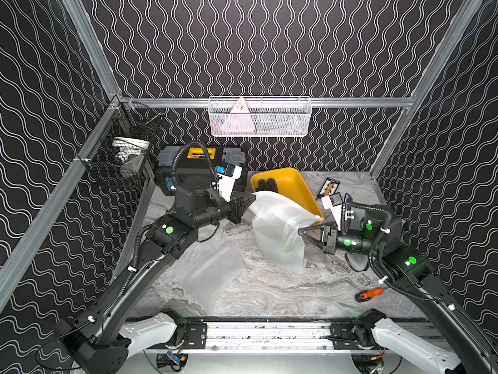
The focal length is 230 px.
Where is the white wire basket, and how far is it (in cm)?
(230, 116), 90.5 cm
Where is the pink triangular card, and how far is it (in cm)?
(239, 119), 88.0 cm
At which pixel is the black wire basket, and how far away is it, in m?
(120, 151), 0.883 m
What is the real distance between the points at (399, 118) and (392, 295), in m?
0.732
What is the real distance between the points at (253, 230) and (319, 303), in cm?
37.8
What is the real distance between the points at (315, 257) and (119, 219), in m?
0.826
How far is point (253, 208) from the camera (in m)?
0.686
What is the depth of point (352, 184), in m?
1.192
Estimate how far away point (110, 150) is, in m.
0.925
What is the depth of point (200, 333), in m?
0.751
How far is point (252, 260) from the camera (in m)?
0.930
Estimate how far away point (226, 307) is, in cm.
82.0
